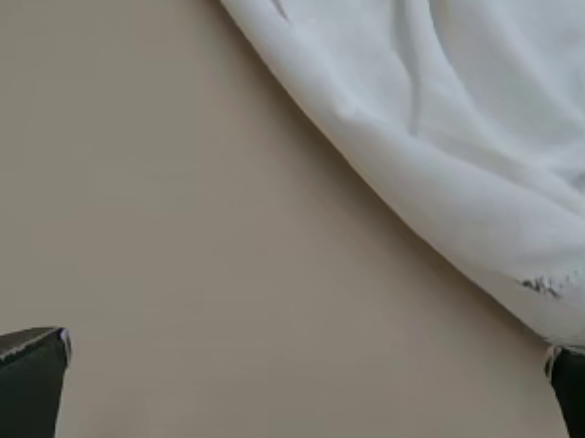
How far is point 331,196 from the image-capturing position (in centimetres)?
21.7

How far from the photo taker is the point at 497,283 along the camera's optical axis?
20.9 centimetres

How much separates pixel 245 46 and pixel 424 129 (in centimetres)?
5.7

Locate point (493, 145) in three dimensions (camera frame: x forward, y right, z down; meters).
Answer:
(0.221, 0.055, -0.020)

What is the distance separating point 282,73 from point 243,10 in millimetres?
23

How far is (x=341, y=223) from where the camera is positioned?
0.21m

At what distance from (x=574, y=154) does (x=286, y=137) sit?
0.09 metres

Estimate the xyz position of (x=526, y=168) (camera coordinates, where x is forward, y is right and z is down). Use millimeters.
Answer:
(218, 63, -13)

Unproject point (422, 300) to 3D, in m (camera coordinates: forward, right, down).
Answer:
(0.208, 0.034, 0.021)

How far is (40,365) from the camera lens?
0.09 meters

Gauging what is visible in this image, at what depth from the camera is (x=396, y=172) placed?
212 millimetres

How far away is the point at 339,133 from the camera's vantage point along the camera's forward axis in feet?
0.71

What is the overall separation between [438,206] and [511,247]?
0.02 m

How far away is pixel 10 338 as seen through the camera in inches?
3.63

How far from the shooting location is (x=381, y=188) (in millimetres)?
216

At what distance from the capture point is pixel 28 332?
0.10m
